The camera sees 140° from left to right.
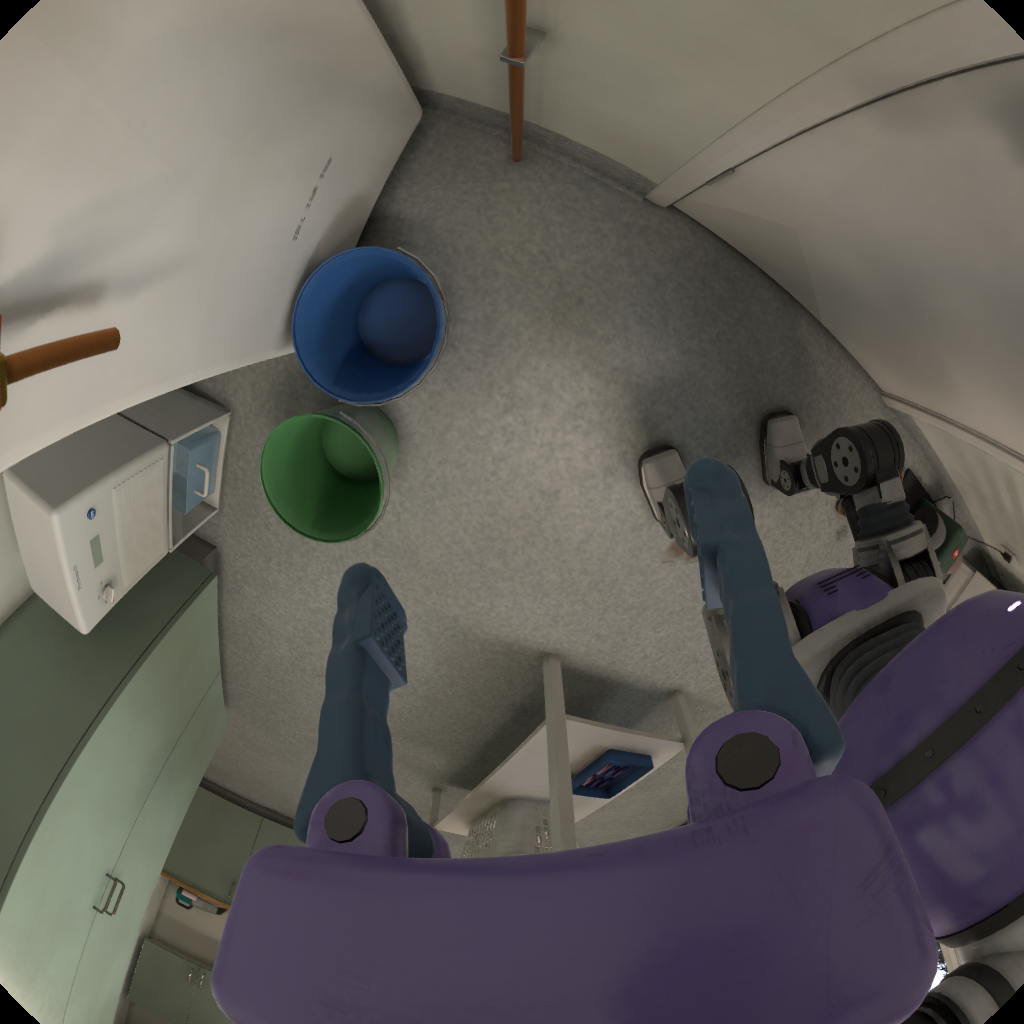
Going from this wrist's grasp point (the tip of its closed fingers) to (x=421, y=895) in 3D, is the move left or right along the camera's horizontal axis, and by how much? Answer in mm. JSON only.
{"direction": "left", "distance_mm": 17}

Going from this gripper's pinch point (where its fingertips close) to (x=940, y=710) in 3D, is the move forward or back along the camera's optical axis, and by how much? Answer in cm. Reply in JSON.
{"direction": "forward", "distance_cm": 5.6}

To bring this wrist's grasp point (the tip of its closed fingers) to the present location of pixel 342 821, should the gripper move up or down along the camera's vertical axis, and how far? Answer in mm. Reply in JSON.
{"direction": "down", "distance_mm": 41}

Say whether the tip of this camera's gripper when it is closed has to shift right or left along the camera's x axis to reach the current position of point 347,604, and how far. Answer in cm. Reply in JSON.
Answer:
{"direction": "left", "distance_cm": 5.8}

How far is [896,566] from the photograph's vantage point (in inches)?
18.98

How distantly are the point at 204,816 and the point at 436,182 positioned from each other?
352.0cm

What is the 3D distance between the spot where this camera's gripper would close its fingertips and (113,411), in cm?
47.6

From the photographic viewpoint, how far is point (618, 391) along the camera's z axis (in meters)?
0.88

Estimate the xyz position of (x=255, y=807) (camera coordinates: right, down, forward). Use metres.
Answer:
(-1.835, 2.114, 2.078)

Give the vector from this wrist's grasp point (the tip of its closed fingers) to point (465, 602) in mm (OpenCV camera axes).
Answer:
(-136, 240, 1010)

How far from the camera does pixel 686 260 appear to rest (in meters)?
0.73

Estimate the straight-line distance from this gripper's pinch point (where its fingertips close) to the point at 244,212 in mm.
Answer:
531

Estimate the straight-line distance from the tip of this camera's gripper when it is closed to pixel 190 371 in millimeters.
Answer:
531

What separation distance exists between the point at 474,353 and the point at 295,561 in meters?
0.77

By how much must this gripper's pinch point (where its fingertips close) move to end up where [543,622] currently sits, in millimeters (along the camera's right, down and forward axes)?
(83, 305, 1040)

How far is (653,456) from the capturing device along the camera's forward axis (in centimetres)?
91.6

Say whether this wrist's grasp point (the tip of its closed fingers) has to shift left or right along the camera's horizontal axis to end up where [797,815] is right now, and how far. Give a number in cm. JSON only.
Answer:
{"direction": "right", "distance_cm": 2.1}

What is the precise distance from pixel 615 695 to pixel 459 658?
56.0cm

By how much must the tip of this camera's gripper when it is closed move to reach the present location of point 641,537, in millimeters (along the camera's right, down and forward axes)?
(326, 54, 908)

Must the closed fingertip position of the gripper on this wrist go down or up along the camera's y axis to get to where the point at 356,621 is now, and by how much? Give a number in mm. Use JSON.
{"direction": "down", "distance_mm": 19}
